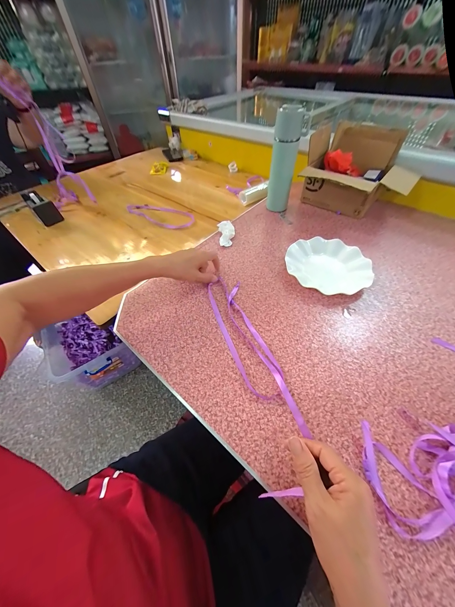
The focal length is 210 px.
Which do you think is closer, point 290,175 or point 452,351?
point 452,351

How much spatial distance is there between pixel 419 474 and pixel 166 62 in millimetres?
1798

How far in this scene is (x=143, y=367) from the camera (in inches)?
44.26

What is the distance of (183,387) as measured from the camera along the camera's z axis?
1.116 feet

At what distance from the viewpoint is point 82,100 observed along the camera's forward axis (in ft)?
5.604

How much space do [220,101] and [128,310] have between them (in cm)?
135.2

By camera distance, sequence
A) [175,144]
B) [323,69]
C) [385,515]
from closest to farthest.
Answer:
[385,515], [175,144], [323,69]

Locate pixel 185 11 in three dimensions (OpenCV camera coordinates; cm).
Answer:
(-30.6, -213.0, 152.1)

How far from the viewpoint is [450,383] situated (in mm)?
334

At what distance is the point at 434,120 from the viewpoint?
121.3cm

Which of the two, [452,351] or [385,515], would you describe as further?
[452,351]

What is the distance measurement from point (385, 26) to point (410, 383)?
74.99 inches

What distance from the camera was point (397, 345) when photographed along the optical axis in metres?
0.375

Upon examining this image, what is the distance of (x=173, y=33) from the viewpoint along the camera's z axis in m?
1.027

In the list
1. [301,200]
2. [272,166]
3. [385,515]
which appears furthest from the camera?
[301,200]

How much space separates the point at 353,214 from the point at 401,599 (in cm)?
70.7

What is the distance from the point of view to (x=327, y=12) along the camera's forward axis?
1.238 metres

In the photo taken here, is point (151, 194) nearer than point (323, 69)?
Yes

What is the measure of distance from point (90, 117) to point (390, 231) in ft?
8.100

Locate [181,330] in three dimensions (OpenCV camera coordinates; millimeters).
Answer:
(-90, 53, 409)

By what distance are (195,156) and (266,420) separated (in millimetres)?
1146

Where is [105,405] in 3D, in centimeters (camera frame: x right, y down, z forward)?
(-58.5, 48.8, 100.5)

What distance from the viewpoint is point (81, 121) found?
172.5 cm
